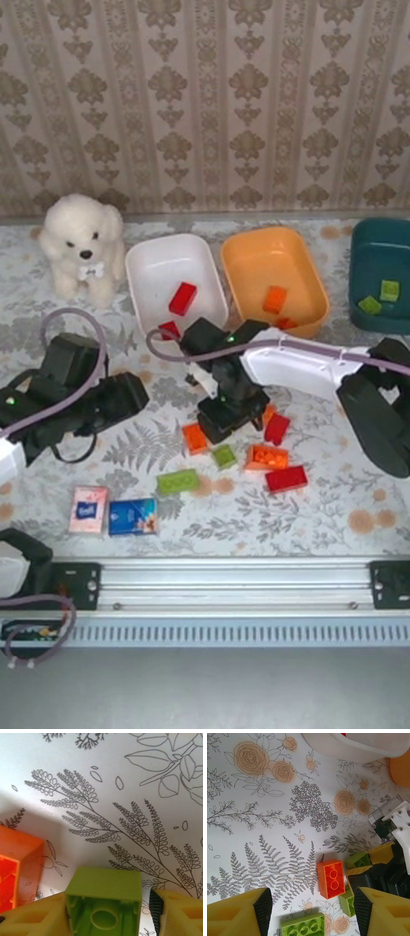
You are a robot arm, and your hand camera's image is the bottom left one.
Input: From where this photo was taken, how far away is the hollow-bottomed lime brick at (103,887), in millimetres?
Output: 73 millimetres
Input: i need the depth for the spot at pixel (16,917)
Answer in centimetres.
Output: 6.5 centimetres
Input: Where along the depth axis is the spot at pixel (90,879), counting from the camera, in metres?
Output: 0.079 metres
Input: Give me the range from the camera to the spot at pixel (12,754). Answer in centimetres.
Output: 7.4 centimetres
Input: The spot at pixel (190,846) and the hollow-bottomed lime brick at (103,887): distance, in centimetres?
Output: 4.4 centimetres
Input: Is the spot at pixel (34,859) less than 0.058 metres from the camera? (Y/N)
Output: N
